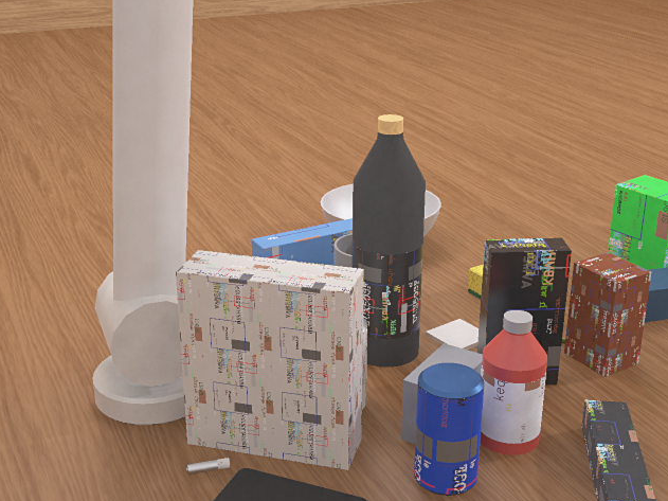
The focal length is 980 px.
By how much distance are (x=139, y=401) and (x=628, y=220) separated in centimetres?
75.6

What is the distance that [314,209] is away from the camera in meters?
1.739

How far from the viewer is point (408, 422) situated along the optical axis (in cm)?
107.1

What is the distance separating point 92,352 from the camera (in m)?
1.266

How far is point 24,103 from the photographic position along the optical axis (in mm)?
2398

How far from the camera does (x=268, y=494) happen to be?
3.228 ft

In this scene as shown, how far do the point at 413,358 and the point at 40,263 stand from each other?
634 millimetres

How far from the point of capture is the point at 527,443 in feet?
3.467

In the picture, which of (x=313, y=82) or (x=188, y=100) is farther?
(x=313, y=82)

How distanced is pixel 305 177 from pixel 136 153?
0.893 meters

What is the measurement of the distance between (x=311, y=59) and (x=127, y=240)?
1882 millimetres

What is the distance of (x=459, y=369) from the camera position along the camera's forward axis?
0.987 meters

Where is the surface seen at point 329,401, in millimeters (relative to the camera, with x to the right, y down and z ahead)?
(-4, 156, 1005)

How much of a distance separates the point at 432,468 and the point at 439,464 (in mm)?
11

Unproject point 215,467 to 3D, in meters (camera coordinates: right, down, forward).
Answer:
(-0.125, 0.228, 1.029)

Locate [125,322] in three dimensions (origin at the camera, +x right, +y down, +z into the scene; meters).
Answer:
(-0.226, 0.078, 1.059)

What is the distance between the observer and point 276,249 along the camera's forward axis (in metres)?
1.356

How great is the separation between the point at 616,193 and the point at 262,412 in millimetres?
678

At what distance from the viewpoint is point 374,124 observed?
2.234m
